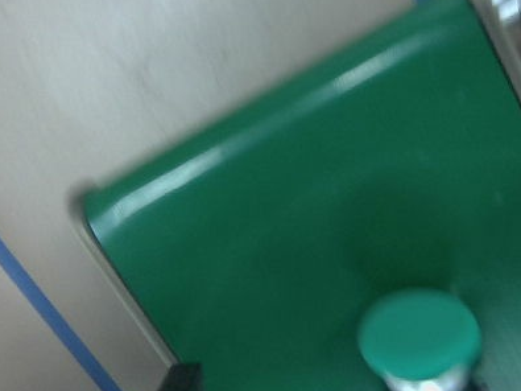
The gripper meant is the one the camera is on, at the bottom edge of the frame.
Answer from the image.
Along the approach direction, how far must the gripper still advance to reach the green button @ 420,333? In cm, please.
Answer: 5.2 cm in the pointing direction.
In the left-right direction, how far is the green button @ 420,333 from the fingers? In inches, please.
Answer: Looks like 0.6 in right.
